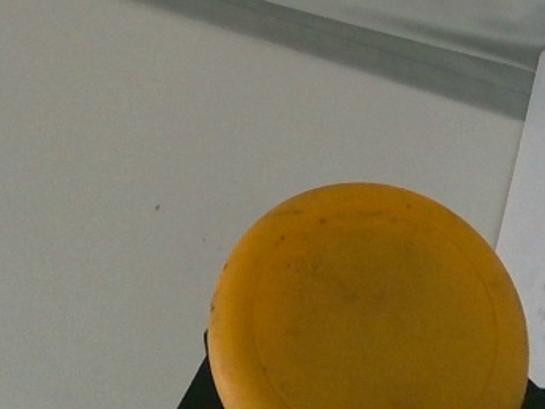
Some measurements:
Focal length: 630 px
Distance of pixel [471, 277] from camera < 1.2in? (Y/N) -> N
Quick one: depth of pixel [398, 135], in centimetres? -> Approximately 80.5cm
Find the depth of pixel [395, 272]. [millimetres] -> Approximately 71mm
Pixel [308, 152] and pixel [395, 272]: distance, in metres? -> Approximately 0.731m
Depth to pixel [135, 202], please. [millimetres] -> Approximately 784mm
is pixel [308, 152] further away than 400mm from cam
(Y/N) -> Y
